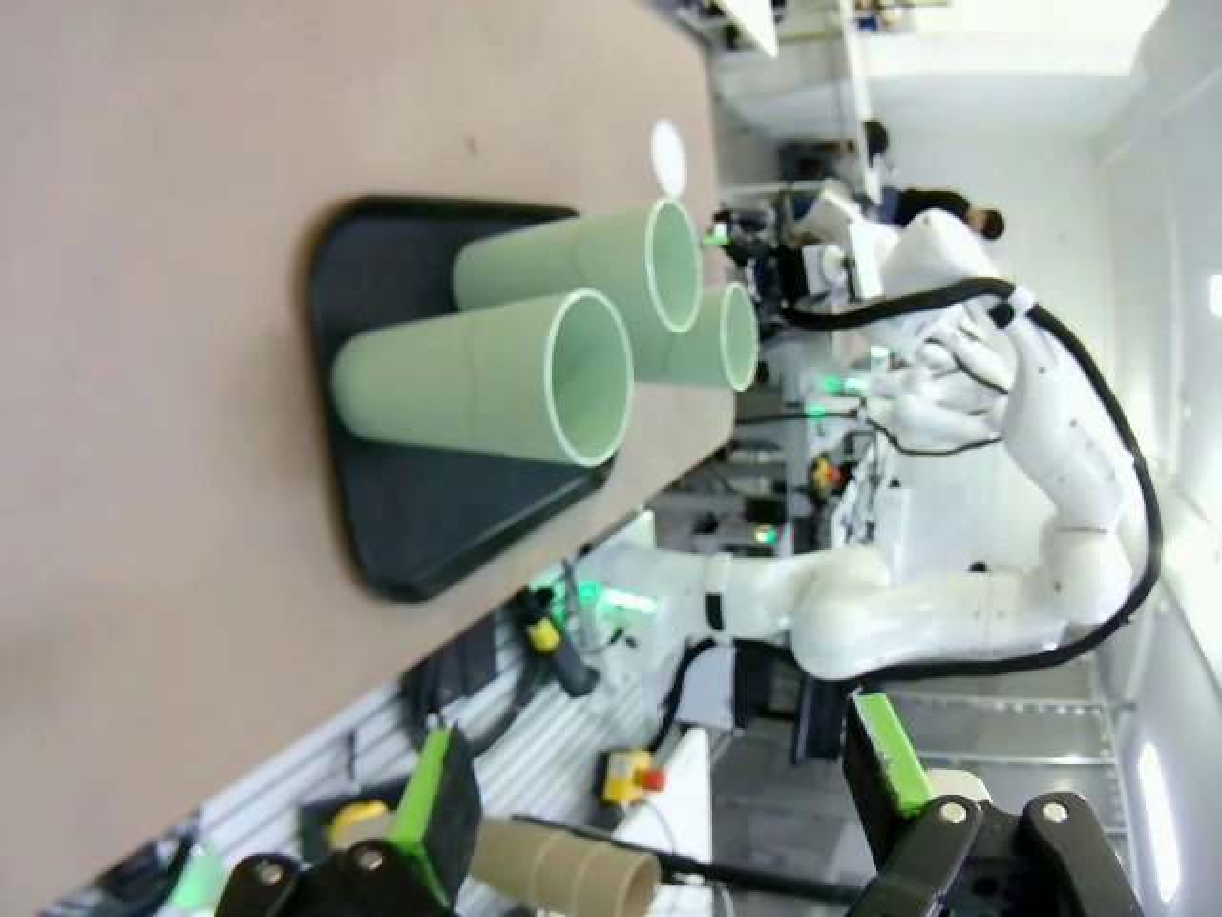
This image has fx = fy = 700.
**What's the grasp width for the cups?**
7.3 cm

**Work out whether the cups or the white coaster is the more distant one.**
the white coaster

